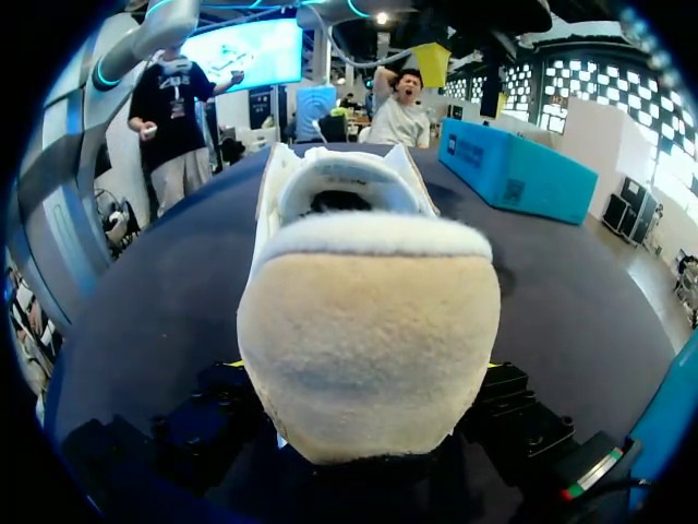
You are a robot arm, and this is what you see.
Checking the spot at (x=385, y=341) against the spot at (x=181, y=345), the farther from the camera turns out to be the spot at (x=181, y=345).
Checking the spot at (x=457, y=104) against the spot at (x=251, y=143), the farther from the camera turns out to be the spot at (x=457, y=104).
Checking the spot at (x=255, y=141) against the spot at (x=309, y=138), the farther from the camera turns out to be the spot at (x=255, y=141).
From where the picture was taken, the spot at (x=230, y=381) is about 0.06m away.
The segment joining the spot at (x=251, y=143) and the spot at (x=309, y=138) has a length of 1.72m.
